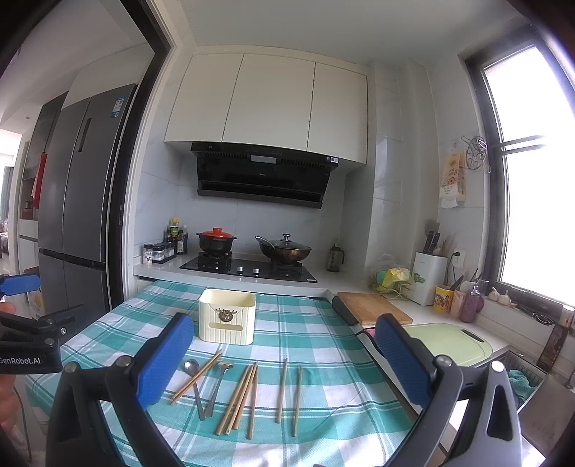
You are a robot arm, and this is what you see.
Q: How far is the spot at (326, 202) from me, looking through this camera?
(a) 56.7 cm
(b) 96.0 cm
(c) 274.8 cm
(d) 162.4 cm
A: d
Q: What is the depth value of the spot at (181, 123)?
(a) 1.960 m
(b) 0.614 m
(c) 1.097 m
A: c
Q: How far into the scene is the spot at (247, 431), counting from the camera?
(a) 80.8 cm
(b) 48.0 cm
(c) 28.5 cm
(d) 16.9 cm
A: c
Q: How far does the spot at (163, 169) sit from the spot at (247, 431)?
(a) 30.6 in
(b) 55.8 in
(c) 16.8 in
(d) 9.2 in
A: b
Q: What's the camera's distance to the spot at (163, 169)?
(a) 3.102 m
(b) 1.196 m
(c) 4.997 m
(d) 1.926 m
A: b
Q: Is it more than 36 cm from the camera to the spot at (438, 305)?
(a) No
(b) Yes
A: b
